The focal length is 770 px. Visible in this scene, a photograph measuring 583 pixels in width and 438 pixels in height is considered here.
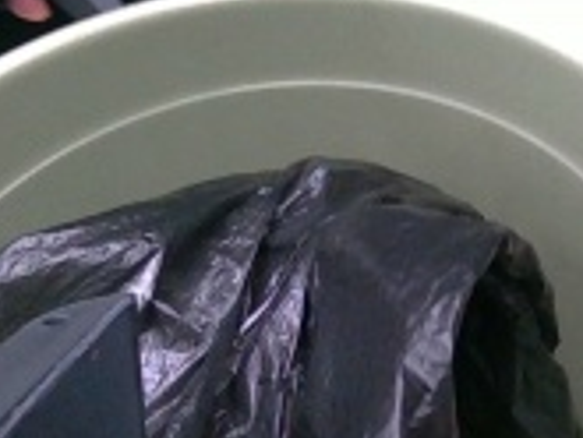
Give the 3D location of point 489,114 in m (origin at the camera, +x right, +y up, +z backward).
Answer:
(0.058, 0.030, -0.222)

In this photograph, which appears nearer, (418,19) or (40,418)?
(40,418)

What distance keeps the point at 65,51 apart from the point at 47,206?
46 millimetres

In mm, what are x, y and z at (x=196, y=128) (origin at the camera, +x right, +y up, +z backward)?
(-29, 28, -250)

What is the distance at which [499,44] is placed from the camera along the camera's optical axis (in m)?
0.207

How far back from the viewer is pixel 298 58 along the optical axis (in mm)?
241

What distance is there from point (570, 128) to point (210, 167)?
0.115 metres

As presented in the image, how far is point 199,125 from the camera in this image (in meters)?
0.250

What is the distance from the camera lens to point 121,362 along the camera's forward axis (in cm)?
9.1

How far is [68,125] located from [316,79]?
75 millimetres

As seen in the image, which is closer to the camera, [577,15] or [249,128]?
[249,128]

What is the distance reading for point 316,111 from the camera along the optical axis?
0.249 metres

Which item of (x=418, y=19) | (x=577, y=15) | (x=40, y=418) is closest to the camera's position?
(x=40, y=418)

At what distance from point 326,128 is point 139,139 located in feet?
0.192

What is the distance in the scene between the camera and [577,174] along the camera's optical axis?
203mm

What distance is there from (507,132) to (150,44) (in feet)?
0.350

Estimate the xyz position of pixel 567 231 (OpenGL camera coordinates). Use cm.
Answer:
(7.8, -0.3, -21.1)

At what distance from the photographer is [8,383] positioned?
74 mm

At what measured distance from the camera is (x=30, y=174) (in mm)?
233

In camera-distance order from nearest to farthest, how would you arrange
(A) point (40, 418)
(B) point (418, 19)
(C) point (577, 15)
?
(A) point (40, 418) → (B) point (418, 19) → (C) point (577, 15)

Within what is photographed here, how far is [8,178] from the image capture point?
0.753 ft

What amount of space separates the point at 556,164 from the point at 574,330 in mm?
47
